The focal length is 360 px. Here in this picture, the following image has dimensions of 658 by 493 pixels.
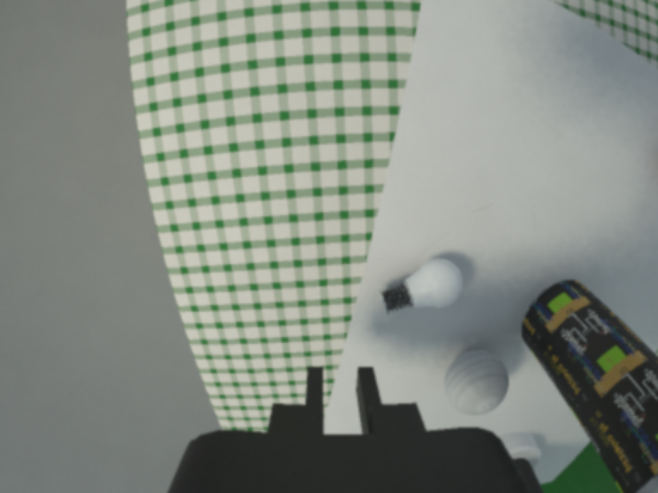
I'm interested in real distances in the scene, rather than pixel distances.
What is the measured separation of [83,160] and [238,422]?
2.970 ft

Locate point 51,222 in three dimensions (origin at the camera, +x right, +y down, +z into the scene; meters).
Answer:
(-0.842, -0.071, 0.863)

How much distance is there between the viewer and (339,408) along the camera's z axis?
220 millimetres

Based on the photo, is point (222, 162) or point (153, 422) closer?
point (222, 162)

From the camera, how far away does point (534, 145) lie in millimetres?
154

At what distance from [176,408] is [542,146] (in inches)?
55.72

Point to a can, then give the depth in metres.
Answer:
[610, 388], 0.117 metres

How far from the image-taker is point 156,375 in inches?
44.09

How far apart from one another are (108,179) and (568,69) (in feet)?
3.26

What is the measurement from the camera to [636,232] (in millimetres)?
179

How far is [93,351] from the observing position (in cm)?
107.1

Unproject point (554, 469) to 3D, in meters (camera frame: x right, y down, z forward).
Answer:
(0.265, 0.262, 0.306)

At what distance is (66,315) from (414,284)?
128.6 cm

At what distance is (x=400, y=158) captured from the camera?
155 millimetres

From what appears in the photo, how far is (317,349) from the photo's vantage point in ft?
0.65

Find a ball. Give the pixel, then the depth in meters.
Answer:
[475,382], 0.175 meters

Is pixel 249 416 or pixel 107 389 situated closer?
pixel 249 416

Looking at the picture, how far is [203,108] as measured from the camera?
14.1cm

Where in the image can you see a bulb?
(426,287)

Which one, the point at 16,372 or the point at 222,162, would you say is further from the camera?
the point at 16,372
